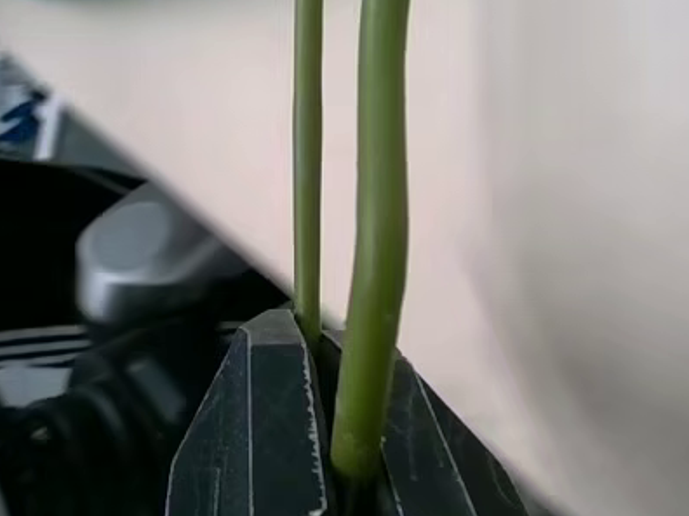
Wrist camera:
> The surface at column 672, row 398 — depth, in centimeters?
10.3 centimeters or so.
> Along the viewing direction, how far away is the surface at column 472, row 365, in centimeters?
Its depth is about 12.4 centimeters.
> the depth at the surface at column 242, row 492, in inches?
That's 2.3 inches.
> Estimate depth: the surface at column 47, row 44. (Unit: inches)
Close to 8.6 inches.
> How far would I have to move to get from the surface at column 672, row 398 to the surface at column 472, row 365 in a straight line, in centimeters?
I'd say 3.2 centimeters.
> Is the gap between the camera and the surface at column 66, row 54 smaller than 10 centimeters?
no
